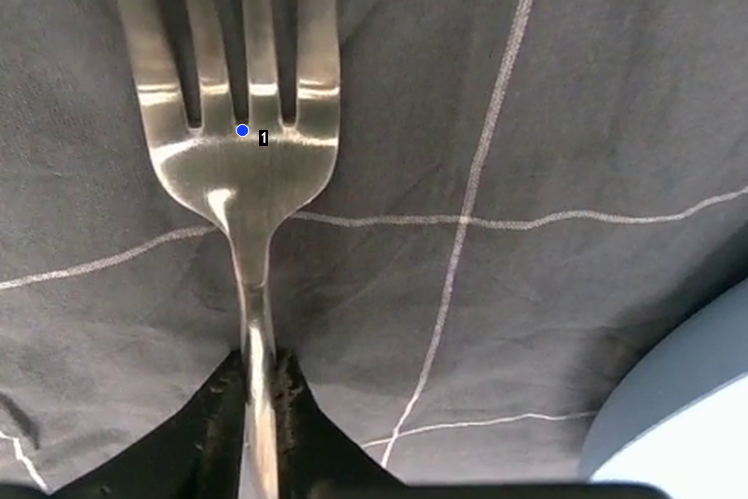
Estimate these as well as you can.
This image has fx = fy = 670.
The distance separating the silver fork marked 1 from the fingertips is 73 mm.
